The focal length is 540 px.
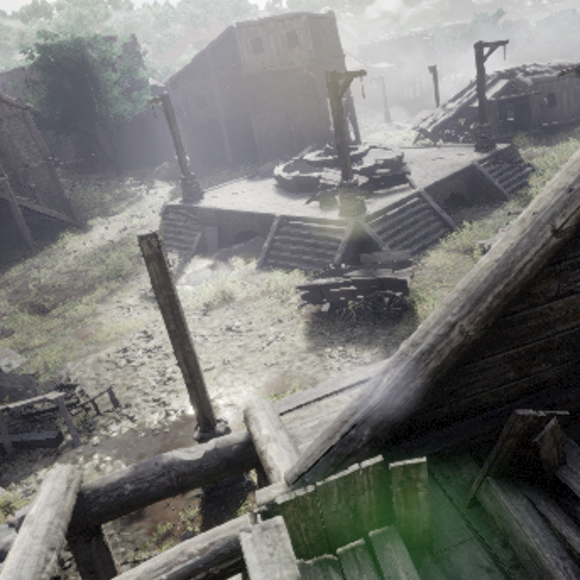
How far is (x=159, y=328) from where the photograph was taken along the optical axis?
56.4ft

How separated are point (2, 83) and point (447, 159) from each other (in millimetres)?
59792

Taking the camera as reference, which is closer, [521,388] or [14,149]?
[521,388]

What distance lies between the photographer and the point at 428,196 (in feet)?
65.9

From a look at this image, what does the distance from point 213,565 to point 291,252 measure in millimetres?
15789

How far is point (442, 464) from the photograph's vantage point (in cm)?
478

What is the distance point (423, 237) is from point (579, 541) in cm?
1611

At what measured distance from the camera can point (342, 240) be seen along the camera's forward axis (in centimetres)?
1803

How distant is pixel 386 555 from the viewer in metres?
3.73

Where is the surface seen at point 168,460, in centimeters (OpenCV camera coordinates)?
(-144, 207, 681)

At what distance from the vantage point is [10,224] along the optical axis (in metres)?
31.2

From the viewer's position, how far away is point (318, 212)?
2033 centimetres

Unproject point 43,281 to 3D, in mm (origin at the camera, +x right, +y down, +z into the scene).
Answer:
(-10222, -374, 24266)

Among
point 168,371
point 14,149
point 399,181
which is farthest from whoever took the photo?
point 14,149

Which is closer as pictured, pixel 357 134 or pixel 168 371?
pixel 168 371

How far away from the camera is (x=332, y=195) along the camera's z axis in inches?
815

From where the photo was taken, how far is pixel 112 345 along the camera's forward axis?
16.8 metres

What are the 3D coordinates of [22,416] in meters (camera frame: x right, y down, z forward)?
(-6.29, 3.03, 13.86)

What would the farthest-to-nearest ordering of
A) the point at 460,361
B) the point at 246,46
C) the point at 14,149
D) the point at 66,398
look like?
the point at 246,46, the point at 14,149, the point at 66,398, the point at 460,361

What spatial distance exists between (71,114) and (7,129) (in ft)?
41.9

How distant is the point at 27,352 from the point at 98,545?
39.9 feet

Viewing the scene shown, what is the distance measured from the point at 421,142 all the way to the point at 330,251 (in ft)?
73.8

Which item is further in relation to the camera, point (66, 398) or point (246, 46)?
point (246, 46)
